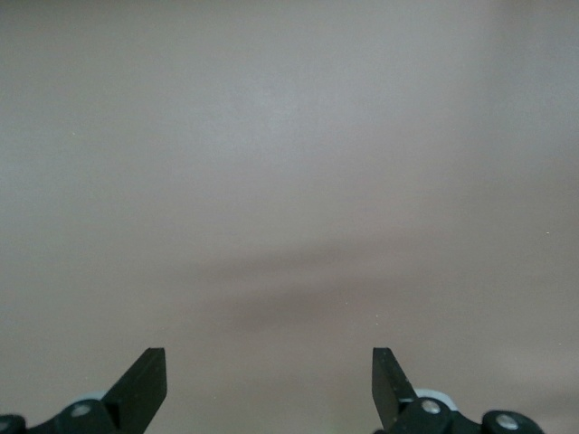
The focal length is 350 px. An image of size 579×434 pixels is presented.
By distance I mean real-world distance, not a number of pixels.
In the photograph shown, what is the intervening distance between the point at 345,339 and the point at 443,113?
0.437m

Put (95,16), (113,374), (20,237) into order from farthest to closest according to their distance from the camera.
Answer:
(113,374) → (20,237) → (95,16)

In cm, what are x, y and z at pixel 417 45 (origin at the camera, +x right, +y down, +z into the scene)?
(20.6, -28.8, 57.2)

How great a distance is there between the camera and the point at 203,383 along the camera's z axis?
65.9cm

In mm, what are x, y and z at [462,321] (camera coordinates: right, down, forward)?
(318, 188, 650)

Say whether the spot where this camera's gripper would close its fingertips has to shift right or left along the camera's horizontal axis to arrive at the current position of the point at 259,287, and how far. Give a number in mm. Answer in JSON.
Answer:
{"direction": "left", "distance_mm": 49}

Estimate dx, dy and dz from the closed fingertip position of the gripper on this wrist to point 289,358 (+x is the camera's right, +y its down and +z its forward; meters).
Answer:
(0.004, 0.195, 0.491)

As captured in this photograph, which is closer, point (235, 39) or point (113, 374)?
point (235, 39)

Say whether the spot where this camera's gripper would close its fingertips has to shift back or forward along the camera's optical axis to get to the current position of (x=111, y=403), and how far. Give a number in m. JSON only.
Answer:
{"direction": "back", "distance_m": 0.048}

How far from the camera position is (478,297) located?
643 mm

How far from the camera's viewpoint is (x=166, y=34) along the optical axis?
56.2cm

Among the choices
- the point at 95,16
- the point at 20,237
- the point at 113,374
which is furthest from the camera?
the point at 113,374

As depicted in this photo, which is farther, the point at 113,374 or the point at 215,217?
the point at 113,374

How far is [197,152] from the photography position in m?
0.592

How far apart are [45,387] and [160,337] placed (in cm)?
24.1

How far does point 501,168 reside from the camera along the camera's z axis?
0.607 meters

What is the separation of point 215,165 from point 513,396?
71.4cm

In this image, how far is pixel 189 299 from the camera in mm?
633

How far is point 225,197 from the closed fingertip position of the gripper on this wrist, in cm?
46.4

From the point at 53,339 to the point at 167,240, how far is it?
0.287m

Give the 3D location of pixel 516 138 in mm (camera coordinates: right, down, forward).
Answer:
(386, -142, 599)

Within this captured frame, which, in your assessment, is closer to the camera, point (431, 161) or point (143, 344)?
point (431, 161)

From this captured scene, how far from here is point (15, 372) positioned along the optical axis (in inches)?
25.45

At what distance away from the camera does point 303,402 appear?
2.198ft

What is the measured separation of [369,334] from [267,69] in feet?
1.650

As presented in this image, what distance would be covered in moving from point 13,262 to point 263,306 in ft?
1.476

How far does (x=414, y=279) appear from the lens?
2.086 ft
